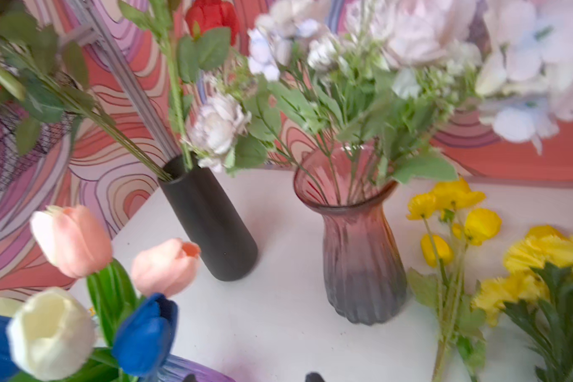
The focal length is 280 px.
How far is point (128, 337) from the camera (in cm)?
15.6
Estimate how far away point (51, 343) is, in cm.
12.0
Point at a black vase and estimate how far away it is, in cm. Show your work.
Pixel: (206, 213)
Edge pixels: (173, 158), (243, 276)
Size in the image = √((243 − 173)² + (276 − 158)²) = 137 px
Actual size ≈ 22.2 cm
Distance = focal length × actual size / size in the image = 280 × 22.2 / 137 = 45.4 cm
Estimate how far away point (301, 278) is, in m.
0.47
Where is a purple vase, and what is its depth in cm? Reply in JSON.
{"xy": [338, 187], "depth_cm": 29.9}
